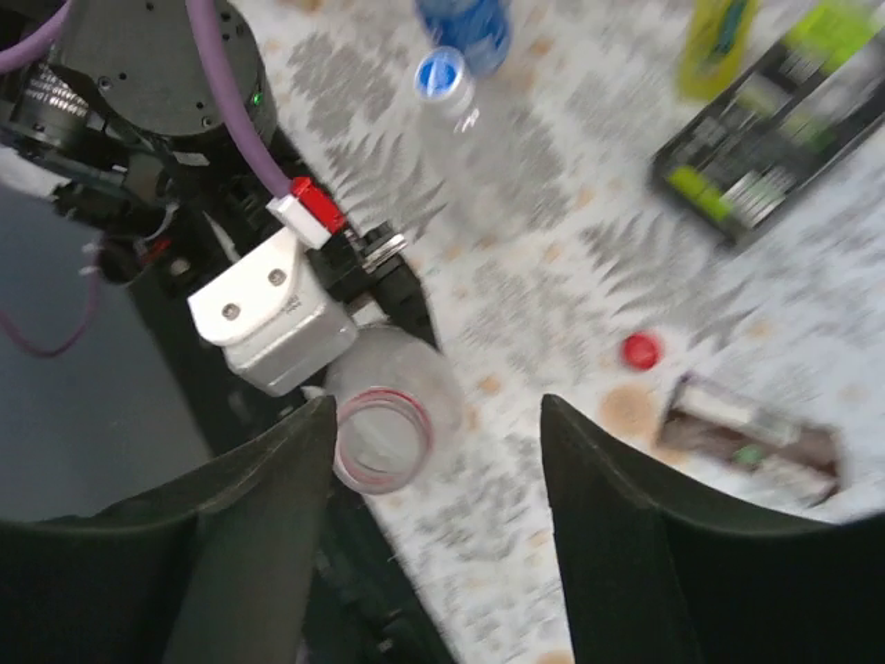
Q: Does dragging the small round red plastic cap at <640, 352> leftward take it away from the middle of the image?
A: No.
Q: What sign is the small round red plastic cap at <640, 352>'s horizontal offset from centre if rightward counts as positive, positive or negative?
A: Positive.
